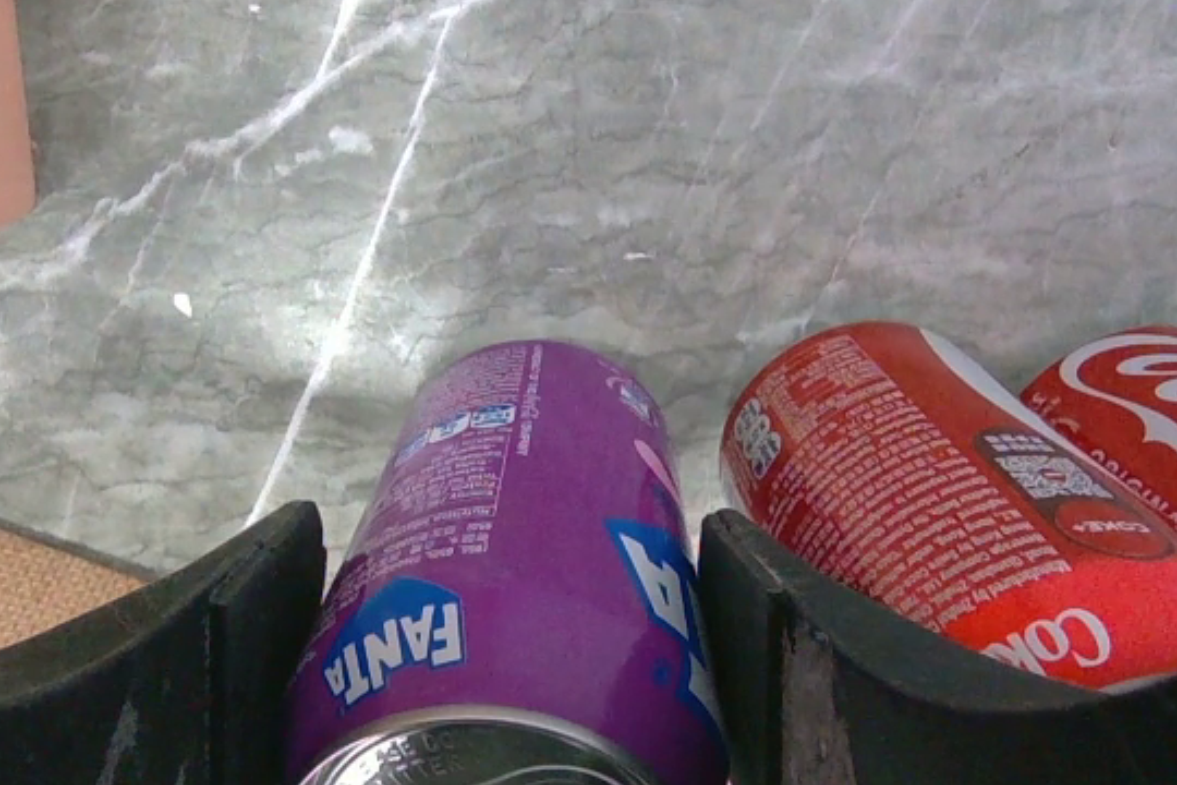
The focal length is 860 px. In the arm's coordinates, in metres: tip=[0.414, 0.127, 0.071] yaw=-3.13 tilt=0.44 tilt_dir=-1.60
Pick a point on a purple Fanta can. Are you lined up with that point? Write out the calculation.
Purple Fanta can: pixel (532, 513)
Spot straight below the gripper: (530, 513)
Gap right in the picture ≈ 0.001 m
Gap up in the picture ≈ 0.009 m
Picture right, in the arm's axes = (cos(yaw), sin(yaw)) = (cos(-3.13), sin(-3.13)) = (-1.000, -0.012)
Picture up, in the arm's axes = (-sin(yaw), cos(yaw)) = (0.012, -1.000)
Move = gap right × picture right + gap up × picture up = 0.001 × (-1.000, -0.012) + 0.009 × (0.012, -1.000) = (-0.001, -0.009) m
New position = tip + move = (0.414, 0.127) + (-0.001, -0.009) = (0.413, 0.118) m
Distance to move = √((-0.001)² + (-0.009)²) = 0.009 m
Lined up (within 0.02 m)? 0.009 < 0.02, so yes
